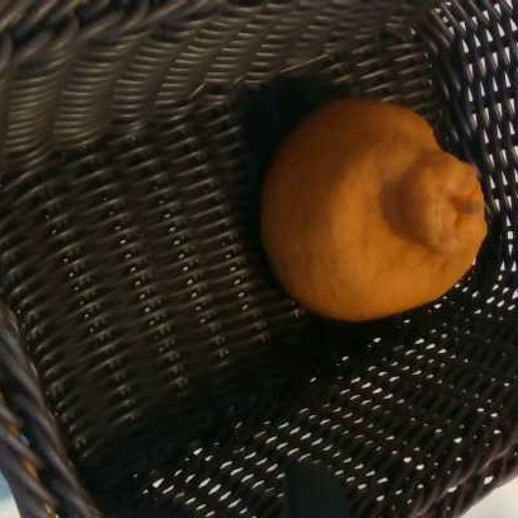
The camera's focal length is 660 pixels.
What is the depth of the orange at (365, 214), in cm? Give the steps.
Real size ~ 6.3 cm
Opposite edges: (287, 140), (446, 291)
Size in pixels = sqrt((446 - 287)**2 + (291 - 140)**2) = 219 px
Depth = focal length * real size / size in pixels = 660 * 6.3 / 219 = 19.0 cm
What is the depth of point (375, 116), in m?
0.182
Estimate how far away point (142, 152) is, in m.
0.181
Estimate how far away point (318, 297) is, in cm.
18.8
